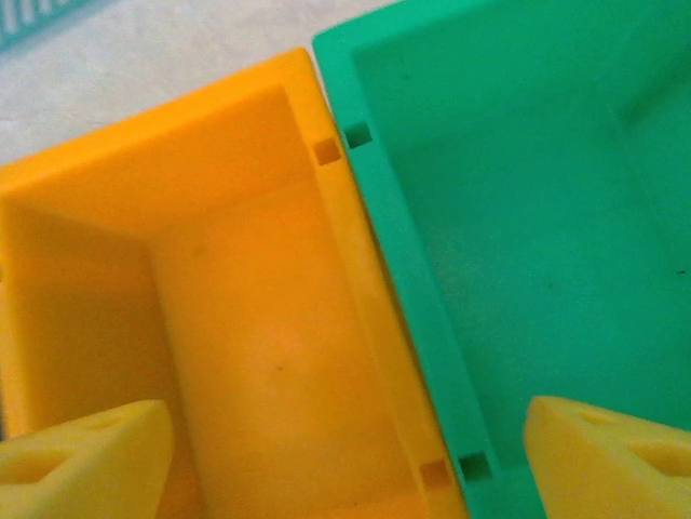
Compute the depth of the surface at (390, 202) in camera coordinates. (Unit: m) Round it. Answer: approx. 0.11 m
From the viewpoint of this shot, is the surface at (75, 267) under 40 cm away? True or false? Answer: true
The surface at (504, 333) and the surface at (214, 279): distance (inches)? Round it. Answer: approx. 5 in
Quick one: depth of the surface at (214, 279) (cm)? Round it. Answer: approx. 20 cm
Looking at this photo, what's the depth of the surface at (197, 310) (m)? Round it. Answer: approx. 0.20 m
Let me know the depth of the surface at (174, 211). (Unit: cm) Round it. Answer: approx. 19 cm
